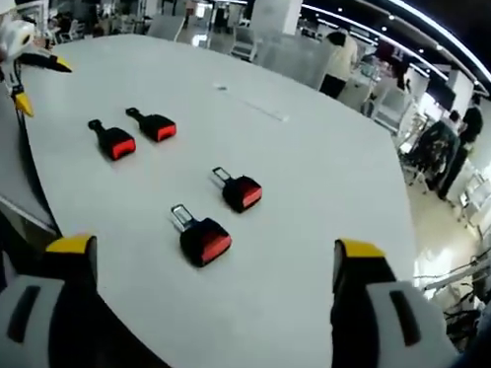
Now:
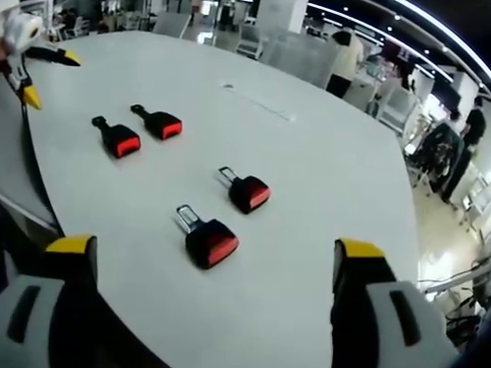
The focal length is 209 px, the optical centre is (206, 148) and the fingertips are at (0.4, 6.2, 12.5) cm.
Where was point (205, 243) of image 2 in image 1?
[199, 241]
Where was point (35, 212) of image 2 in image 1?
[34, 214]
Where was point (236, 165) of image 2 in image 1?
[229, 165]
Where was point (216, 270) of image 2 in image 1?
[211, 269]
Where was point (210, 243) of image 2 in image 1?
[204, 241]
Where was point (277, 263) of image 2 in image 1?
[272, 262]
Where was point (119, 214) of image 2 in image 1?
[116, 215]
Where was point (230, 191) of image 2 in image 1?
[223, 191]
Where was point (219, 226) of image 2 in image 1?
[212, 224]
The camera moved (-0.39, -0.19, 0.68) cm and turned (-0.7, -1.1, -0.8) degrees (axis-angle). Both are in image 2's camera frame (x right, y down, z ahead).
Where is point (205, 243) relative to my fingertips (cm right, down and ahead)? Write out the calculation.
Match in image 1: (199, 241)
Lens distortion: small
Corrected for the turn = (199, 241) rotated by (0.7, 1.1, 0.8) degrees = (202, 238)
Shift in y = 238 - 243 = -5 px, too small to triangulate
Estimated depth ≈ 21.2 cm
Right of the camera ≈ -0.1 cm
Down from the camera ≈ 10.4 cm
From the fingertips = (right, down, depth) - fingertips = (-0.1, 10.4, 21.2) - (0.4, 6.2, 12.5) = (-0.5, 4.2, 8.7) cm
Would closing now pinch that exact spot? no
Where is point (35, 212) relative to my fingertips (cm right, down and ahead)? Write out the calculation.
Match in image 1: (34, 214)
Lens distortion: too large to triangulate
Estimated depth ≈ 19.8 cm
Right of the camera ≈ -22.7 cm
Down from the camera ≈ 8.5 cm
From the fingertips = (right, down, depth) - fingertips = (-22.7, 8.5, 19.8) - (0.4, 6.2, 12.5) = (-23.1, 2.3, 7.3) cm
Would closing now pinch that exact spot? no
